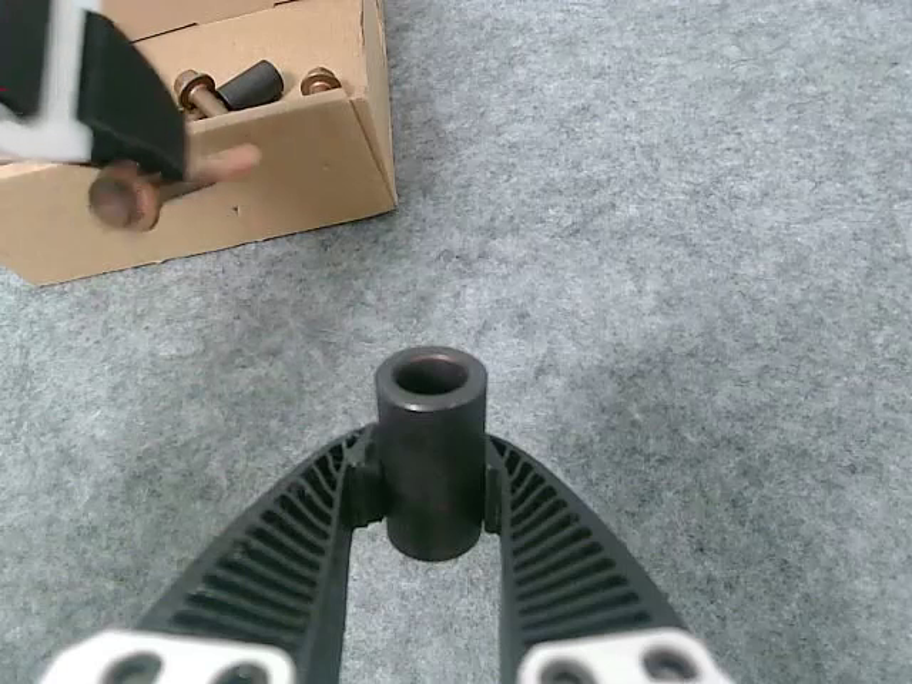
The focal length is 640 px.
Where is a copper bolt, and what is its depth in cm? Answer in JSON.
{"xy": [321, 79], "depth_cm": 32.9}
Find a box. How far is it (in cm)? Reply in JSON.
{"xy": [324, 174], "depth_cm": 27.1}
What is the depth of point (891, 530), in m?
0.20
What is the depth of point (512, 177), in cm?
29.7
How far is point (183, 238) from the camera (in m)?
0.30
